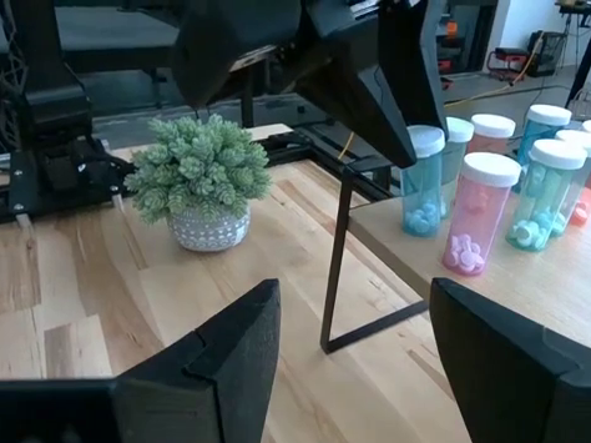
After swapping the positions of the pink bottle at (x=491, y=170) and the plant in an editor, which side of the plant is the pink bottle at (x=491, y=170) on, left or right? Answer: Left.
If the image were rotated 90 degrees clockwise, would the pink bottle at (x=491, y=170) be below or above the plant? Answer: Below.
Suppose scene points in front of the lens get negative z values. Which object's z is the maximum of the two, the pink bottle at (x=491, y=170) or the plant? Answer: The pink bottle.
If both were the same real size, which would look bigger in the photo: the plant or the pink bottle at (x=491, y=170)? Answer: The pink bottle.
